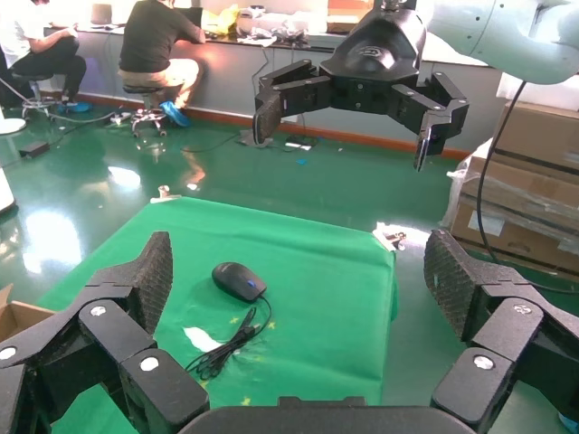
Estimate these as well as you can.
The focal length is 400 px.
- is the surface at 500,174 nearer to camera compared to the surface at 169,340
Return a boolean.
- false
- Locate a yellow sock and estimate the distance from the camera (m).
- I don't see a yellow sock.
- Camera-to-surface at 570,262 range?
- 1.65 metres
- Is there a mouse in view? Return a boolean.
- true
